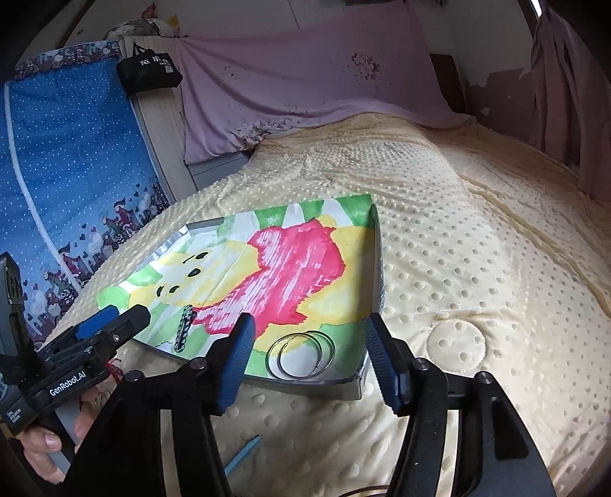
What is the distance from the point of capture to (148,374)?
0.559ft

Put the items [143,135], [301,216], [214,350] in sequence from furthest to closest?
[143,135], [301,216], [214,350]

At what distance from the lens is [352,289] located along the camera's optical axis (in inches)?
8.61

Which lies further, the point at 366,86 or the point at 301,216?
the point at 366,86

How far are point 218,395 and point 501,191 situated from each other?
623mm

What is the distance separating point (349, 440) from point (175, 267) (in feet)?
1.131

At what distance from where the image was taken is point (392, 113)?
3.102 feet

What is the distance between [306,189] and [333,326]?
14.01 inches

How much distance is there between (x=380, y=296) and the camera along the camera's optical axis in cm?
16.1

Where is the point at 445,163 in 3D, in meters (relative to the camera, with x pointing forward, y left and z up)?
(0.493, -0.358, 0.244)

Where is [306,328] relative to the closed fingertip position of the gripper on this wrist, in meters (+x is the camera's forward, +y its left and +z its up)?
(0.063, 0.002, -0.023)

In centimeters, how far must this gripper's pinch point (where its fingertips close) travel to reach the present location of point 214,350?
5.8

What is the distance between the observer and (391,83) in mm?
1099

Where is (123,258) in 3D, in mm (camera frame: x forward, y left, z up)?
(409, 411, -1)

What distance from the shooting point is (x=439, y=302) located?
0.179 metres

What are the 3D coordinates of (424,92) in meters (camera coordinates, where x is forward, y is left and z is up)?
(1.064, -0.737, 1.041)

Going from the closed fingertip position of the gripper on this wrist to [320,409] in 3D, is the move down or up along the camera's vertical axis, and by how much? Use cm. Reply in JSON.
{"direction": "down", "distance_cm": 6.3}

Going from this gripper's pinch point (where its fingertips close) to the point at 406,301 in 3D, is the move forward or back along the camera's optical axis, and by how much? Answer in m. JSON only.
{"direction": "forward", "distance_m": 0.062}

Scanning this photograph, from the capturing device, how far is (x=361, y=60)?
1.072 metres

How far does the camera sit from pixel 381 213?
32.7 centimetres

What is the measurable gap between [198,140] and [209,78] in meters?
0.512

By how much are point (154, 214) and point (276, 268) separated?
3.542 ft

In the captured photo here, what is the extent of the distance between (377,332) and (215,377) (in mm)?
71

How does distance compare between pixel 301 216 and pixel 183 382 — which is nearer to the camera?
pixel 183 382

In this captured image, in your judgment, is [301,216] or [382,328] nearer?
[382,328]

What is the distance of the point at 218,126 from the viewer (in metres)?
1.192

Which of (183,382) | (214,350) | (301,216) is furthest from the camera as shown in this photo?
(301,216)
